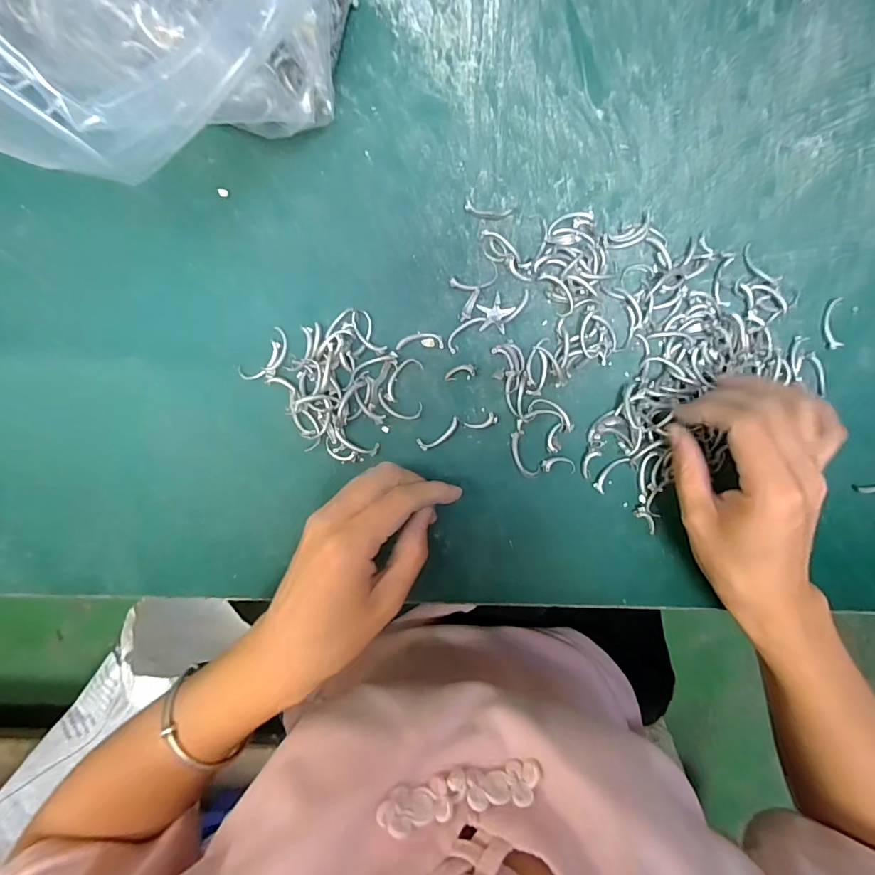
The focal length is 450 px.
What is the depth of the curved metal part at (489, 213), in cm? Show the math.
Edges: (463, 206), (512, 216)
True span ≈ 3.1 cm
Apparent span = √((512 - 463)² + (216 - 206)²) = 50 px
Distance from the camera = focal length · true span / apparent span = 450 · 3.1 / 50 = 27.9 cm
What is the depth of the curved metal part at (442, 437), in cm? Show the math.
Edges: (418, 445), (459, 421)
True span ≈ 3.0 cm
Apparent span = √((459 - 418)² + (445 - 421)²) = 48 px
Distance from the camera = focal length · true span / apparent span = 450 · 3.0 / 48 = 28.1 cm
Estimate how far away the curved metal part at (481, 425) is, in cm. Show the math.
Edges: (464, 427), (497, 416)
True span ≈ 2.2 cm
Apparent span = √((497 - 464)² + (427 - 416)²) = 35 px
Distance from the camera = focal length · true span / apparent span = 450 · 2.2 / 35 = 28.3 cm
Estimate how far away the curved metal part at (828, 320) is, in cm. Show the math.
Edges: (831, 298), (832, 350)
True span ≈ 3.3 cm
Apparent span = √((832 - 831)² + (350 - 298)²) = 52 px
Distance from the camera = focal length · true span / apparent span = 450 · 3.3 / 52 = 28.6 cm
